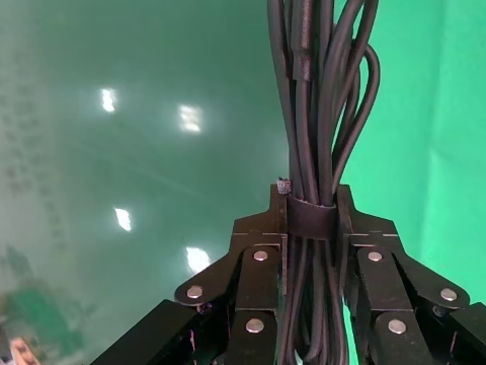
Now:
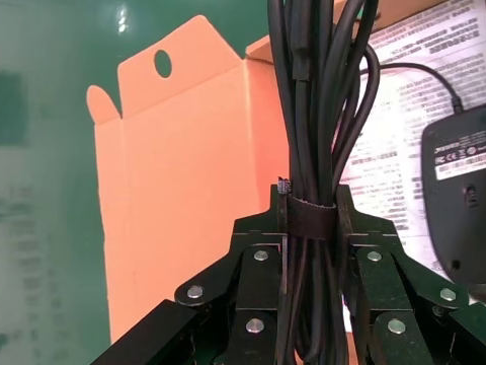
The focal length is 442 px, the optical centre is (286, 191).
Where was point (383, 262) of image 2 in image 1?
on the gripper
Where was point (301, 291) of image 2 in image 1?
moved
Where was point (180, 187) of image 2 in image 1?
out of view
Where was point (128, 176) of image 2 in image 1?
out of view
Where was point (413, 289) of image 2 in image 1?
on the gripper
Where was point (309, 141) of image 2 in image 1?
moved
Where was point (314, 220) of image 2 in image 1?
moved
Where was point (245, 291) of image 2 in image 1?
on the gripper
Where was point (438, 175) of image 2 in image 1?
out of view
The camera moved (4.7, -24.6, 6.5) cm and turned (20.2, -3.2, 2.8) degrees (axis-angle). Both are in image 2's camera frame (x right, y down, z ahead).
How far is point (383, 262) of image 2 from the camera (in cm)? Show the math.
In image 1: it moves with the camera, so can't triangulate
Depth ~ 12.0 cm
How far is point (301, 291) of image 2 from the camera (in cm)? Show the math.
In image 1: it moved, so can't triangulate
Depth ~ 15.4 cm
